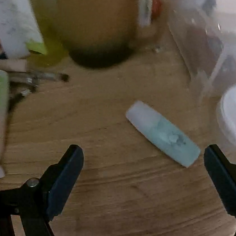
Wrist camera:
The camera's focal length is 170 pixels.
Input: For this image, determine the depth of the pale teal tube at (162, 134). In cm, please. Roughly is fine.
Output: About 14 centimeters.
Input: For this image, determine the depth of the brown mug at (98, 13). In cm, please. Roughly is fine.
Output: About 13 centimeters.
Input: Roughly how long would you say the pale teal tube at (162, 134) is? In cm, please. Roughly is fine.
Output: About 7 centimeters.
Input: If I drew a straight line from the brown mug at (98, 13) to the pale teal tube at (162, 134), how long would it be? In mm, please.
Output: About 114 millimeters.
